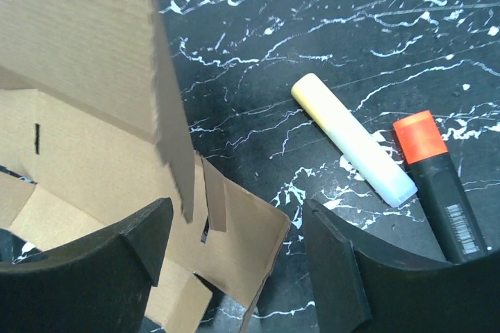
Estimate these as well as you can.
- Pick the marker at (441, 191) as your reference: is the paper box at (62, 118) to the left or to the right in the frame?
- Left.
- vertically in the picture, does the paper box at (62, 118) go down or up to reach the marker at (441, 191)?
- Down.
